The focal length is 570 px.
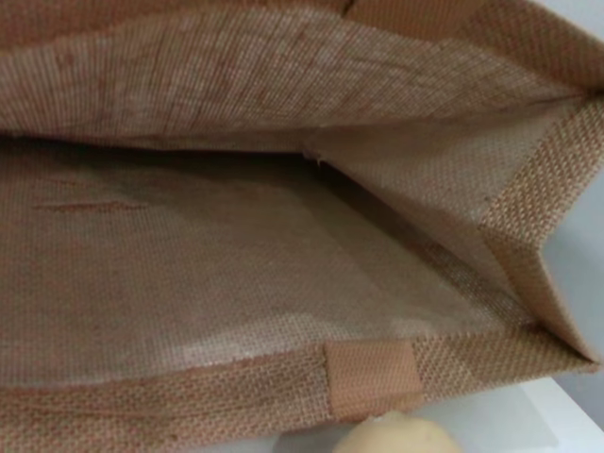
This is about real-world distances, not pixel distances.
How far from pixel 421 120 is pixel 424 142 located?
12mm

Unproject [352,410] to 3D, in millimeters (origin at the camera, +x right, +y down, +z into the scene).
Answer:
(15, 61, 193)

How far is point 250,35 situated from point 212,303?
100mm

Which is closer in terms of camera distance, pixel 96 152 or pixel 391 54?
pixel 391 54

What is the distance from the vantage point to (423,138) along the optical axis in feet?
0.79

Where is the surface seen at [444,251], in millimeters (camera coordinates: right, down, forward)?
(62, 11, 262)

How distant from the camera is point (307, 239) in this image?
0.27 meters

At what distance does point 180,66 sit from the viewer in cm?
20.2

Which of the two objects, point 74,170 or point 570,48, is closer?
point 570,48

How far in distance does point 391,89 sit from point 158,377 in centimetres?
13.5

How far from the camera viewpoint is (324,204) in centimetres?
29.8

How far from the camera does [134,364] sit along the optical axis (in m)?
0.19

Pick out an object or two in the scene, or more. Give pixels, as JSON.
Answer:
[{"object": "pastry", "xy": [396, 438]}]

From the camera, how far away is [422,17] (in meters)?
0.17

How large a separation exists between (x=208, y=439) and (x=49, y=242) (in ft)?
0.37

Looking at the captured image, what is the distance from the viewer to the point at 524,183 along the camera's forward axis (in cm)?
19.4

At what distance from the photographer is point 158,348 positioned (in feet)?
0.66
